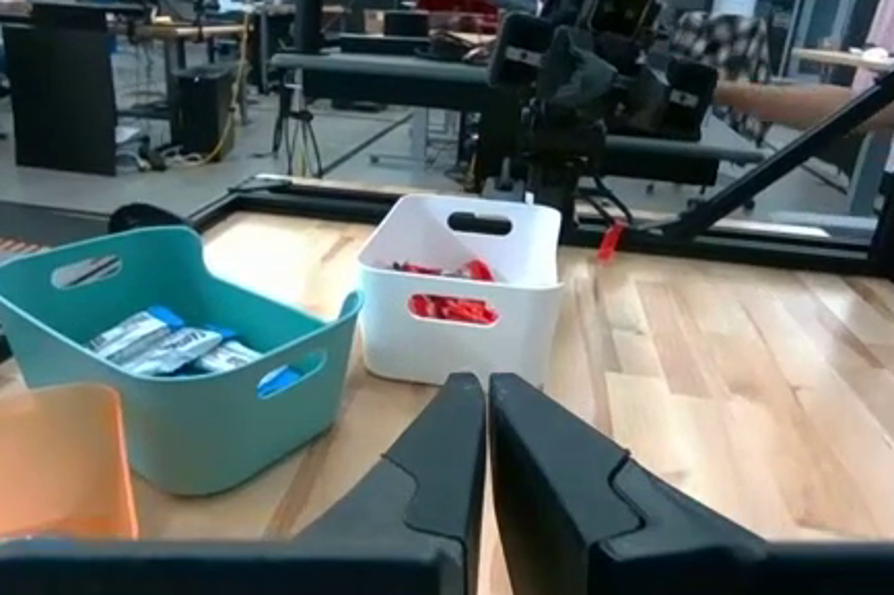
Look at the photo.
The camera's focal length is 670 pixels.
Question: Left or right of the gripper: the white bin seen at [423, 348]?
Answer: Left

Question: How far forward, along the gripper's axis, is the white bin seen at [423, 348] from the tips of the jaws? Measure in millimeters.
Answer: 299 mm

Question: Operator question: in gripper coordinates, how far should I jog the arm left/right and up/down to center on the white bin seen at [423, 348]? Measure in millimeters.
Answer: 13 mm left, then 133 mm down

